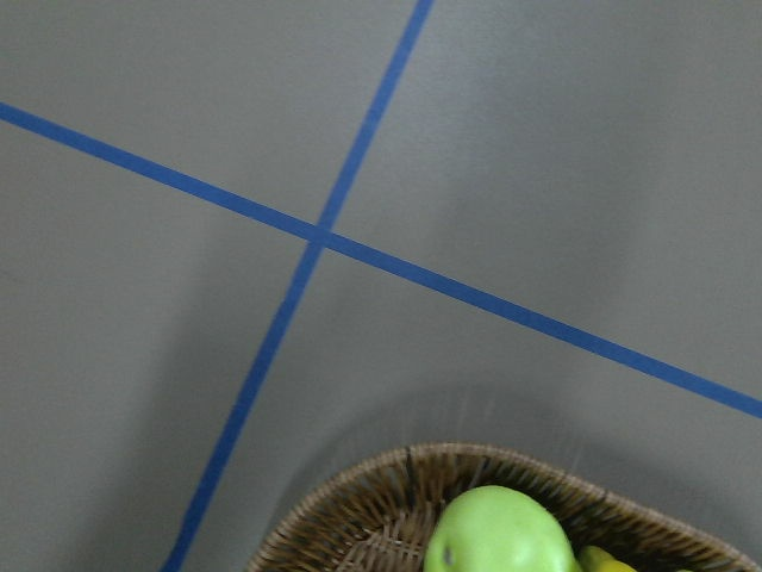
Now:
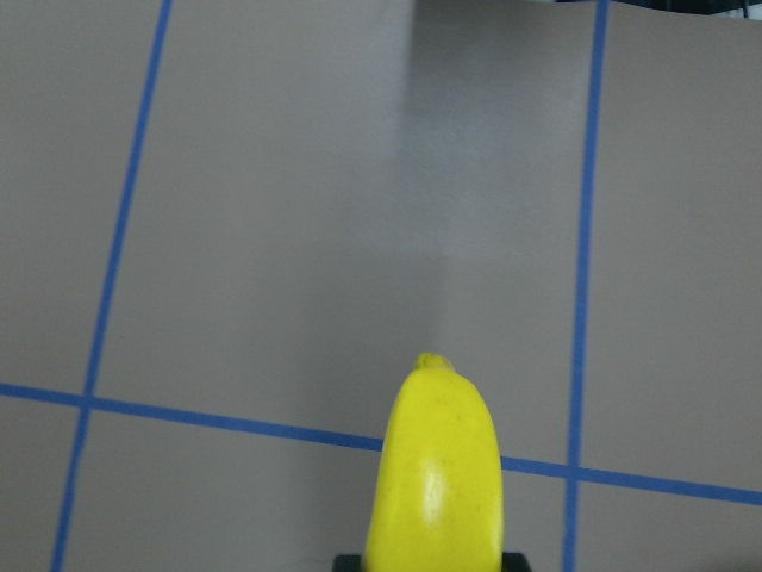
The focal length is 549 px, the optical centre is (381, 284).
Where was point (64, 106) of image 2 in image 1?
out of view
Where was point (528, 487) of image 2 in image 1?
[155, 199]
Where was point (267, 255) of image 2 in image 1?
out of view
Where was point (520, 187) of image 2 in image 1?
out of view
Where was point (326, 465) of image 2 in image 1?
out of view
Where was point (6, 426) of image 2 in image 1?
out of view
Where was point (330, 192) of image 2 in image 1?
out of view
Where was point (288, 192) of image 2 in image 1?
out of view
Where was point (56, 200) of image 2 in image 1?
out of view
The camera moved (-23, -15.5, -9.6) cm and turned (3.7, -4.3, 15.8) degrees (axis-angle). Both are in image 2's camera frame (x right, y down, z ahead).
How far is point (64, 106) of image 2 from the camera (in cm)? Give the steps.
Match in image 1: out of view, so can't triangulate
Estimated depth ≈ 52.3 cm
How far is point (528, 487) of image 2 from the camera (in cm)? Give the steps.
Match in image 1: (155, 199)
Lens distortion: small
Corrected for the turn = (155, 199) rotated by (-3.7, 4.3, -15.8) degrees = (193, 293)
Disparity in x = 193 − 528 = -335 px
Pixels from centre = 193 − 381 = -188 px
Depth = (focal length × move right − pixels from centre × move ahead) ÷ disparity = (549 × (-23) − (-188) × (-9.6)) ÷ (-335) = (-12627 − 1804.8) ÷ (-335) = -14431.8 ÷ (-335) = 43.1 cm
